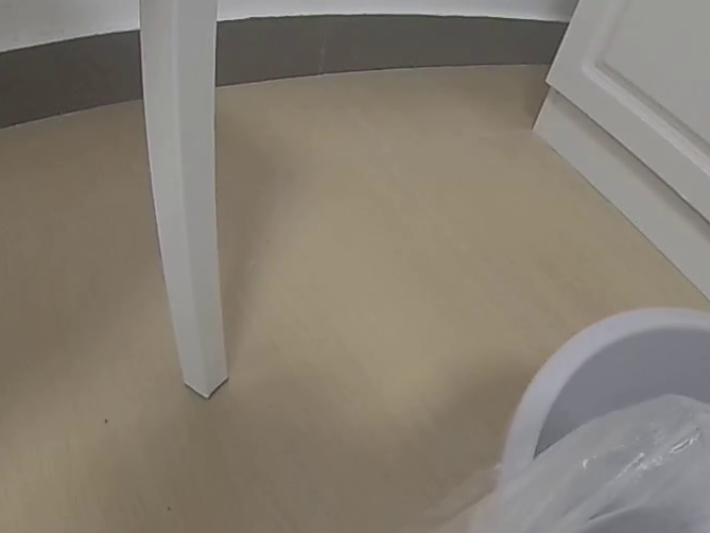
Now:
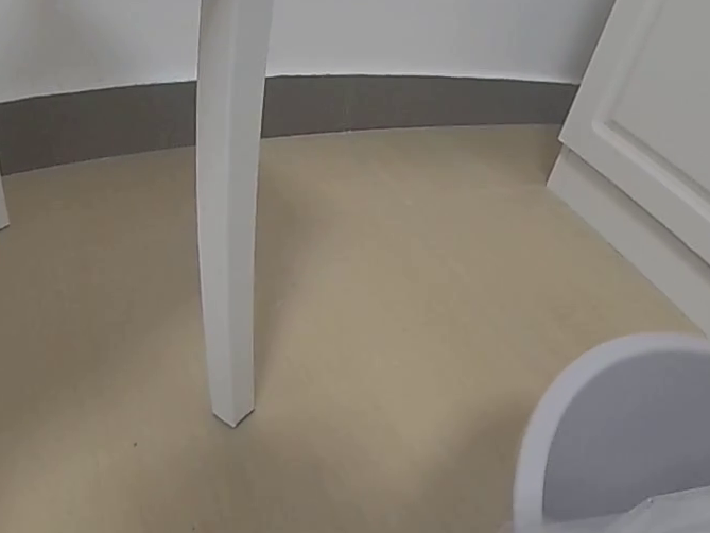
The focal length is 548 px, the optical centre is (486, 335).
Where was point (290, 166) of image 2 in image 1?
[263, 114]
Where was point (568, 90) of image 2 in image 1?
[556, 29]
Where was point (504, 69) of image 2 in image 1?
[488, 8]
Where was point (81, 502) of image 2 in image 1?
[53, 487]
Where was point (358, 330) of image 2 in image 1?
[336, 290]
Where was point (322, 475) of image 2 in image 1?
[301, 446]
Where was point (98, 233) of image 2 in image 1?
[61, 195]
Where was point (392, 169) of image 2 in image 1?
[370, 115]
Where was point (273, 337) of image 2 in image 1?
[247, 300]
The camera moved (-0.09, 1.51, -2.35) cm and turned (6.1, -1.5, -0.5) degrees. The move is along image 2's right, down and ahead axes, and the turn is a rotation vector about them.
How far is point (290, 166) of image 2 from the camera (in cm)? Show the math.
Same point in image 1: (263, 114)
Lens distortion: too large to triangulate
Estimated depth ≈ 70.3 cm
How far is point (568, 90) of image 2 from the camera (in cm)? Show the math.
Same point in image 1: (556, 29)
Lens distortion: too large to triangulate
Estimated depth ≈ 104.2 cm
